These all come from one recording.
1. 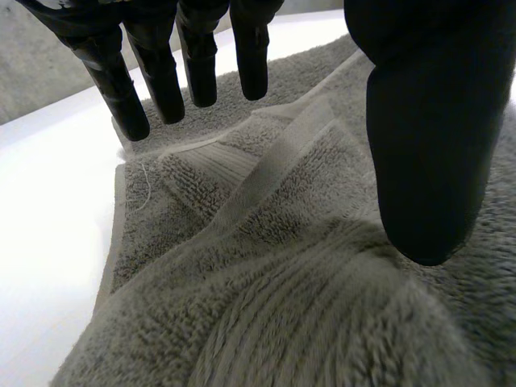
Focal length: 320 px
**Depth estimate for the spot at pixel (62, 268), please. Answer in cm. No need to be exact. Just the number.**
23

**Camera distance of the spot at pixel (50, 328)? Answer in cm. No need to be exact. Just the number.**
19

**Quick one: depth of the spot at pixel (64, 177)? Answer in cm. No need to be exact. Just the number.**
33

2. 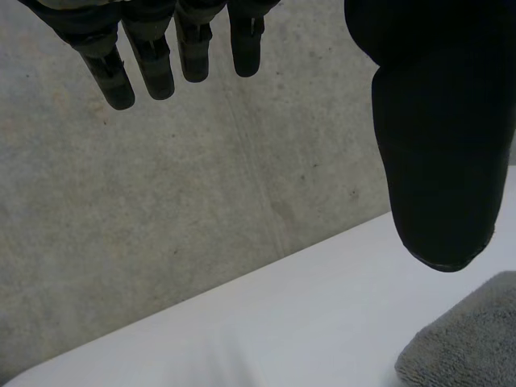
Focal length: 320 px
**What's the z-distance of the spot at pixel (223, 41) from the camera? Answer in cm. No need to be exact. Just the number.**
63

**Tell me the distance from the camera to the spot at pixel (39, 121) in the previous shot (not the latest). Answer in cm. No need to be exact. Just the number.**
50

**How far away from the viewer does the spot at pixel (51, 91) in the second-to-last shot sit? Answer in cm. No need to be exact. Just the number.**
59

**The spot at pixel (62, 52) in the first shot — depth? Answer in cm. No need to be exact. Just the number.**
58

